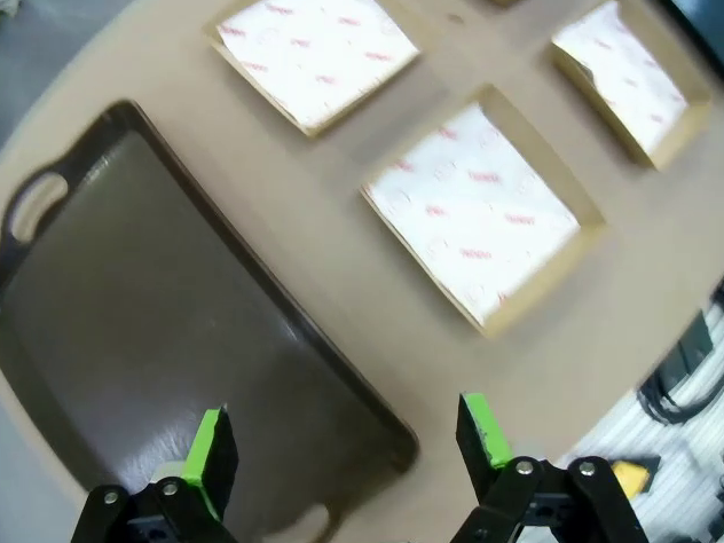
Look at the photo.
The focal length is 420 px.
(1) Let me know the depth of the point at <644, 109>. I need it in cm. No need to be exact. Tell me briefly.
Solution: 31 cm.
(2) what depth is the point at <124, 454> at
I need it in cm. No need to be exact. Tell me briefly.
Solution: Approximately 31 cm.
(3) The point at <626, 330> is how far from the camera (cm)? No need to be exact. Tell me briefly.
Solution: 31 cm or so.
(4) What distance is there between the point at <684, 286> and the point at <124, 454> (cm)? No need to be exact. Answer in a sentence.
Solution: That's roughly 54 cm.
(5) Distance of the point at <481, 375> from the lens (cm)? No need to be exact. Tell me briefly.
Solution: 31 cm, roughly.
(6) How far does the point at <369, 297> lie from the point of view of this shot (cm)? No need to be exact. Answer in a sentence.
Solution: It's about 31 cm away.
